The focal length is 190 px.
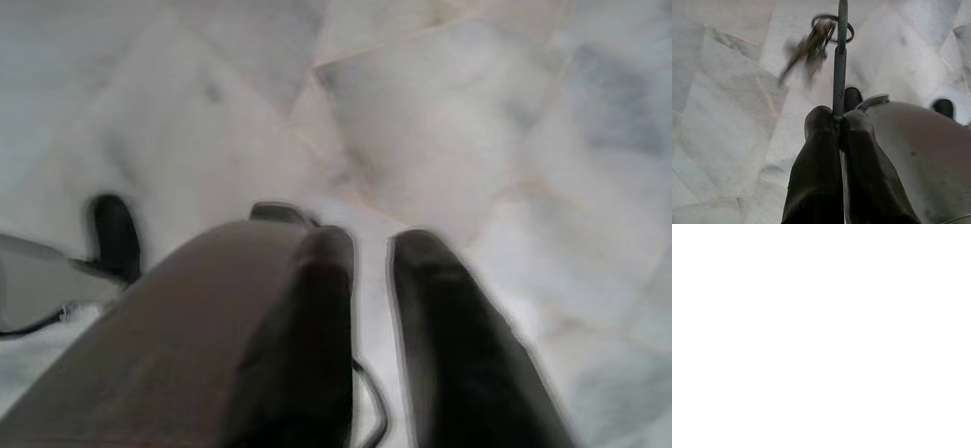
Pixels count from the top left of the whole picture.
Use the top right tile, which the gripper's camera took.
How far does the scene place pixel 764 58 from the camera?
66.1 centimetres

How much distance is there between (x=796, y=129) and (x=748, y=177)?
0.283 meters

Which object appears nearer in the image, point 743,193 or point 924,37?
point 924,37

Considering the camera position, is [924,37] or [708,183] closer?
[924,37]

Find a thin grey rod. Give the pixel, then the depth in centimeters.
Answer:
(838, 74), 9.0 centimeters

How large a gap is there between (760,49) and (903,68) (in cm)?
48.1

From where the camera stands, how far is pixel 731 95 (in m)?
0.697

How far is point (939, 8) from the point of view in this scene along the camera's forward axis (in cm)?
57.6

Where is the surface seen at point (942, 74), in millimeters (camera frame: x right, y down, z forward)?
(375, -115, 597)

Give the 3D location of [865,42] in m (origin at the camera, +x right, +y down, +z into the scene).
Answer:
(0.135, -0.220, 0.610)

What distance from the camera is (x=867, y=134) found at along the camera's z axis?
75 millimetres

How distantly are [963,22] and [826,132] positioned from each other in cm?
70.6

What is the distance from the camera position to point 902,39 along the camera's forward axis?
598 millimetres

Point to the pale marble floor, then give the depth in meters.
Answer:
[728,117], 0.712 meters

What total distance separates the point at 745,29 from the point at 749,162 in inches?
19.04

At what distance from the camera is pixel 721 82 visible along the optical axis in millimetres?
695

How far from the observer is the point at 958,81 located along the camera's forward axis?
1.950ft

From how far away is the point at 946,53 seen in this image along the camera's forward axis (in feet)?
1.932

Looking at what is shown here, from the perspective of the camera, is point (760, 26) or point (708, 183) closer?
point (760, 26)
